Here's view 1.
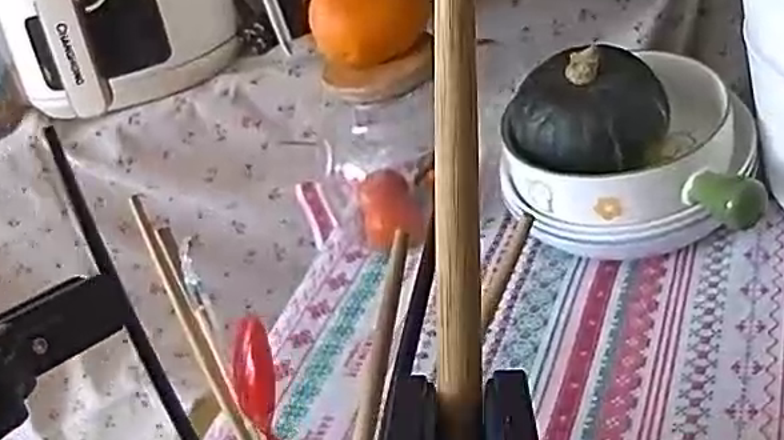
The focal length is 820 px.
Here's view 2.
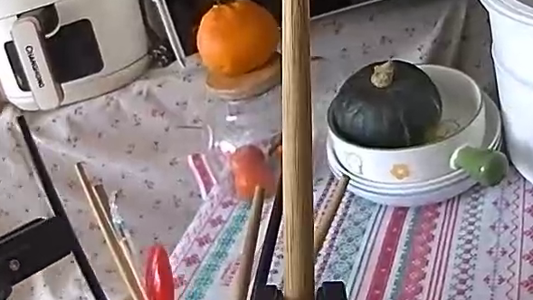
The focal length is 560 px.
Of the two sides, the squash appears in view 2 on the right.
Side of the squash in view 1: right.
